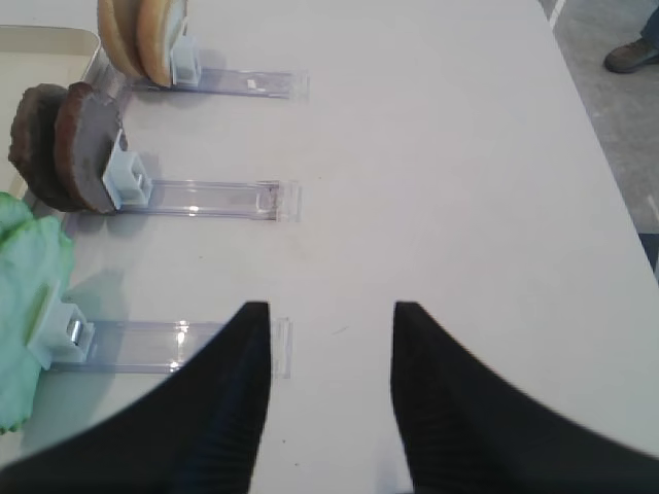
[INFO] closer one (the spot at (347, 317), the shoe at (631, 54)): The spot at (347, 317).
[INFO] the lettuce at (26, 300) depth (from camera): 27.2 cm.
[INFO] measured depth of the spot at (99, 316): 34.5 cm.
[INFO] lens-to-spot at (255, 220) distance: 39.9 cm.
